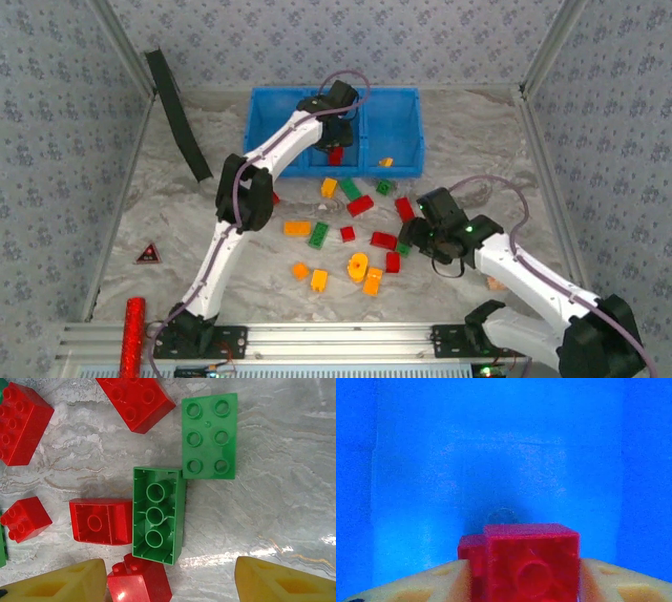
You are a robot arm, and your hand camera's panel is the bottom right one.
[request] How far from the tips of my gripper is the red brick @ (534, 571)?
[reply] 1.2 cm
